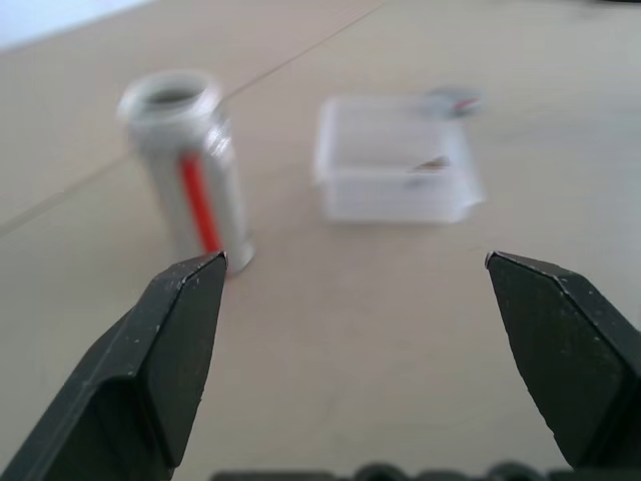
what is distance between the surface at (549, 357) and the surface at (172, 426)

approximately 7.1 cm

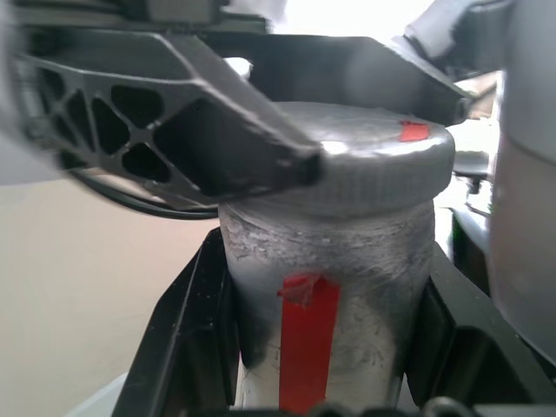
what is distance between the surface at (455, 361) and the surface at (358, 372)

approximately 1.8 cm

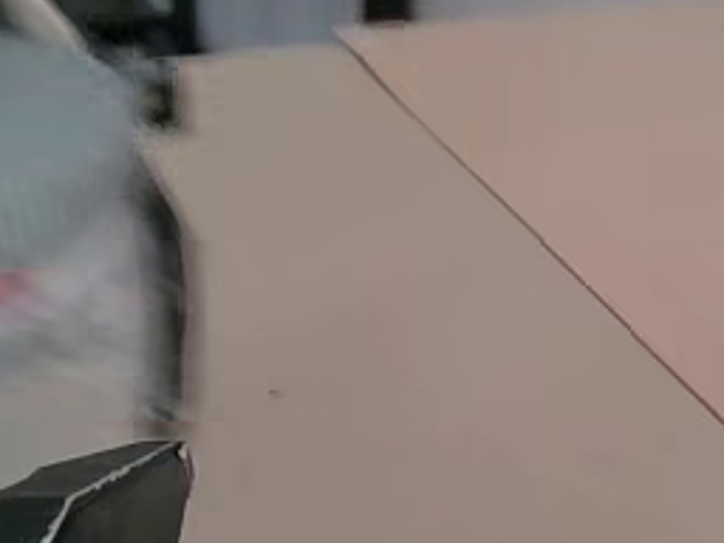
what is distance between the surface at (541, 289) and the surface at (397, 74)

approximately 24.6 cm

